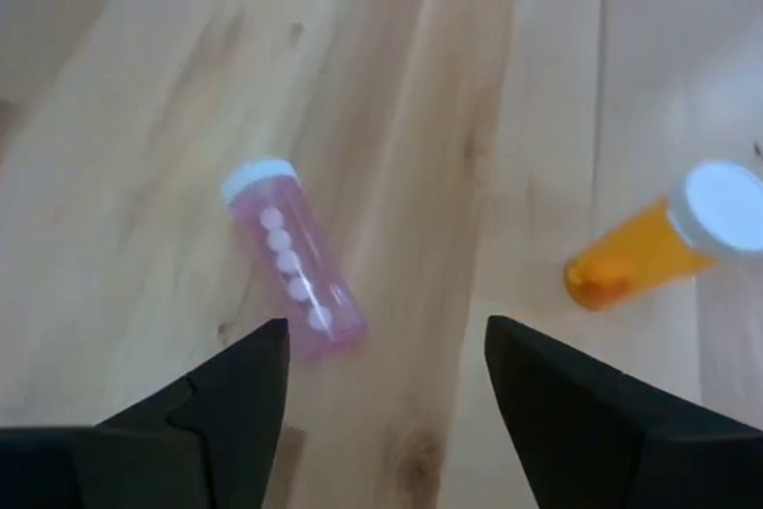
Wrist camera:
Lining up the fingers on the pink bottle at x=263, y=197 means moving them 3.8 cm to the left and 2.2 cm up.
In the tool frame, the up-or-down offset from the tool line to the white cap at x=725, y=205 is 2.9 cm up.
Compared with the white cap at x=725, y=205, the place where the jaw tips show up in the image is lower.
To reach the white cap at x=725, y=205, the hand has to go right.
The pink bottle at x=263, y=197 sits 15.6 cm from the camera.
